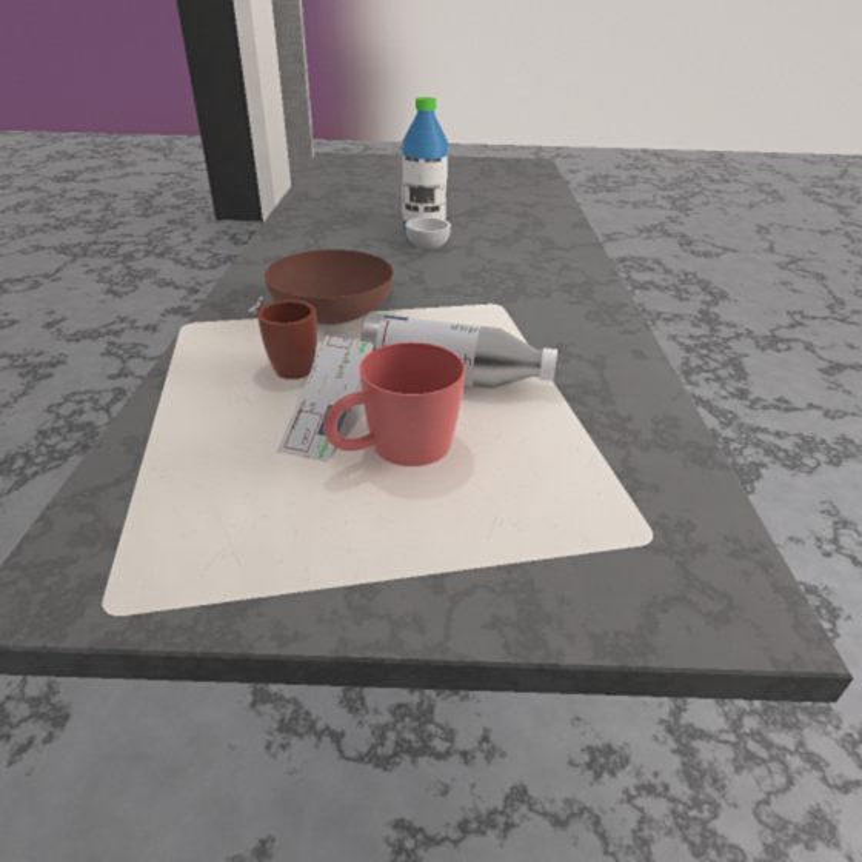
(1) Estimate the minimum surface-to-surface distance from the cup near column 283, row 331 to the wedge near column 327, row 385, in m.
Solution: 0.021
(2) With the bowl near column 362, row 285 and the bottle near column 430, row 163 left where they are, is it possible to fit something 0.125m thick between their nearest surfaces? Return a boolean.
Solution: true
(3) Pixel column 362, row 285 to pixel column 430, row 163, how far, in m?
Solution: 0.273
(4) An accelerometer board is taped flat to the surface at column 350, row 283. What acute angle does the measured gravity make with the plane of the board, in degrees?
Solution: 50
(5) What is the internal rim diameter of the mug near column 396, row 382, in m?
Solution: 0.081
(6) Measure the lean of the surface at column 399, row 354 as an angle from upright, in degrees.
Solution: 2
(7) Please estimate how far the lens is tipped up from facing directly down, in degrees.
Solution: 54
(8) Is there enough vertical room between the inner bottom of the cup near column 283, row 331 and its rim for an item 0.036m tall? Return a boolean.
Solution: true
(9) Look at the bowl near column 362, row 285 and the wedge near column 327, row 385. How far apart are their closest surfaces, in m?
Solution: 0.091
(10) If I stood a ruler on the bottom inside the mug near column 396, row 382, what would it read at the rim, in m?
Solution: 0.071
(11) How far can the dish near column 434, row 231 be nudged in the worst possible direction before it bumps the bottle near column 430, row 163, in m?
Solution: 0.011
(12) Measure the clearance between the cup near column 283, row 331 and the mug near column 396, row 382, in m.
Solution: 0.100
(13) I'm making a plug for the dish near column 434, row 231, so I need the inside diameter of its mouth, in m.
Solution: 0.058
